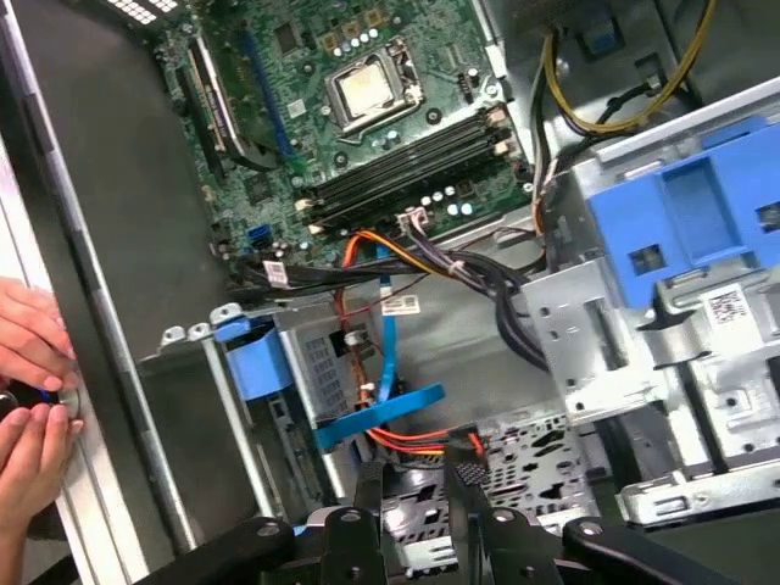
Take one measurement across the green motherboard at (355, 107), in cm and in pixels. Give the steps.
Physical size ≈ 24.6 cm
Edge pixels: (191, 149), (491, 73)
Size in the image = √((491 − 191)² + (149 − 73)²) = 309 px
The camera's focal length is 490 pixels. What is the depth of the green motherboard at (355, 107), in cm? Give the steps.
Distance = focal length × physical size ÷ size in the image = 490 × 24.6 ÷ 309 = 39.0 cm
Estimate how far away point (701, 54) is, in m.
0.273
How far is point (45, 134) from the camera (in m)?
0.248
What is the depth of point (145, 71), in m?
0.384
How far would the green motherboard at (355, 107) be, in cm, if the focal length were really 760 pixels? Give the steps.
Distance = focal length × physical size ÷ size in the image = 760 × 24.6 ÷ 309 = 60.5 cm
